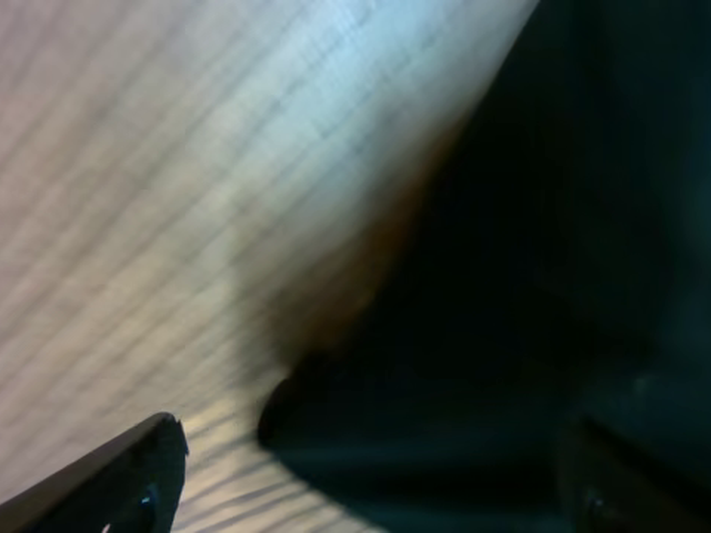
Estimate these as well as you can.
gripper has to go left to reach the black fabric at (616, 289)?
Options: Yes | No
No
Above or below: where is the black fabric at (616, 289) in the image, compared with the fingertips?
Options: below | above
above
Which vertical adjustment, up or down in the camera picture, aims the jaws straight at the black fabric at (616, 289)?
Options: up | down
up
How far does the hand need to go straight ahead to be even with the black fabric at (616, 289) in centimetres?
3.2 cm
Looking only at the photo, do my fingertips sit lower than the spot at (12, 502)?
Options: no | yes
no
